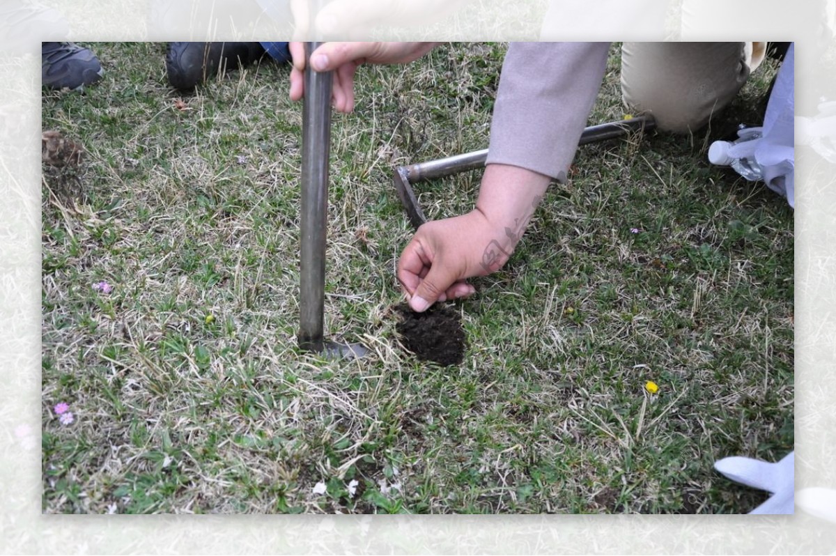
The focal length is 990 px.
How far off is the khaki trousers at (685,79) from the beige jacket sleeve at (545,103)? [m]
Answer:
0.4 metres.
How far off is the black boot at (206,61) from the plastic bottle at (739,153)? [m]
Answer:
0.8 metres.
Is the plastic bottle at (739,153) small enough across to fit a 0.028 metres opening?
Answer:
No.
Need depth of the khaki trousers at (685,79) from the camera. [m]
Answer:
1.5 metres.
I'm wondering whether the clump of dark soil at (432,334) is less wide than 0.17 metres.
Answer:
Yes.
